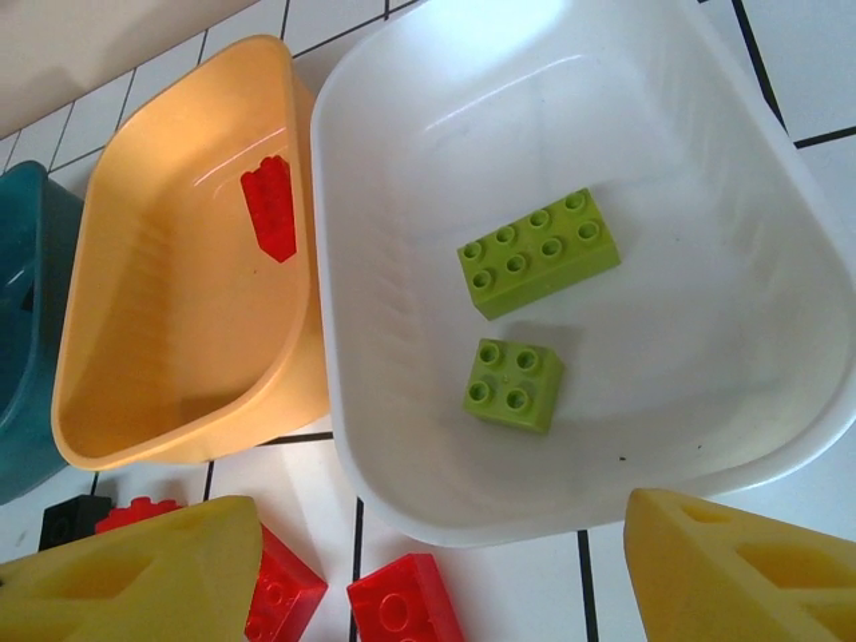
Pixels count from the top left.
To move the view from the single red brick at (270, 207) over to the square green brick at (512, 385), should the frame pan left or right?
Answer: right
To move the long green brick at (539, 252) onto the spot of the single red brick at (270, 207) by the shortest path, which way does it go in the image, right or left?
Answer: left
